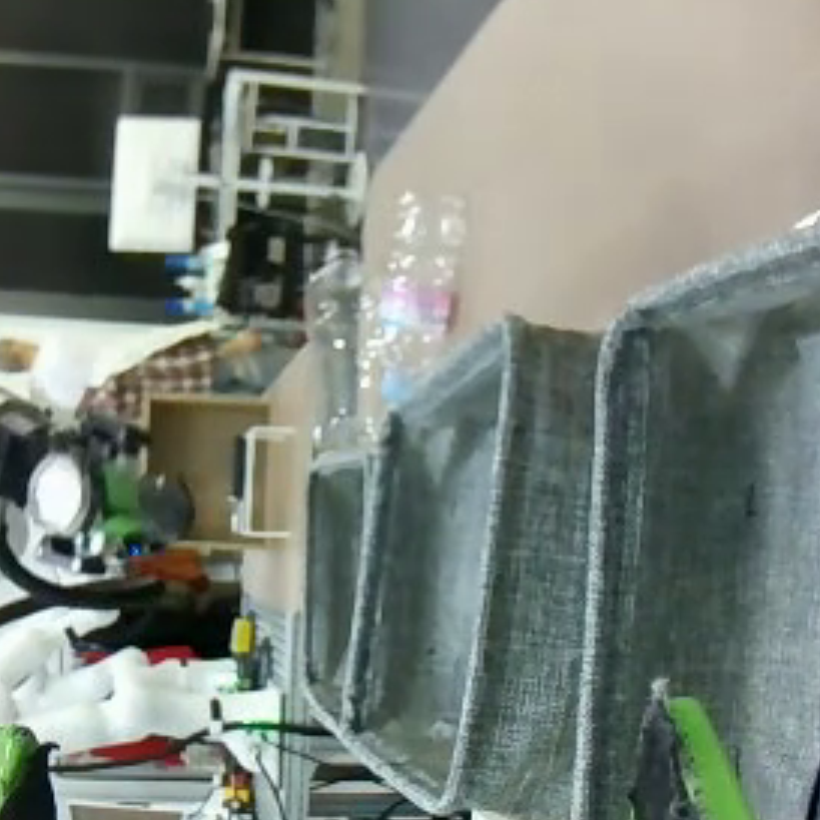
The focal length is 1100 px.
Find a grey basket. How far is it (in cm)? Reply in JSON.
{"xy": [500, 611], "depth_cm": 43.1}
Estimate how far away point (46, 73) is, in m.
5.918
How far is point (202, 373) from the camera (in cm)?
516.3
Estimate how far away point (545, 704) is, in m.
0.427
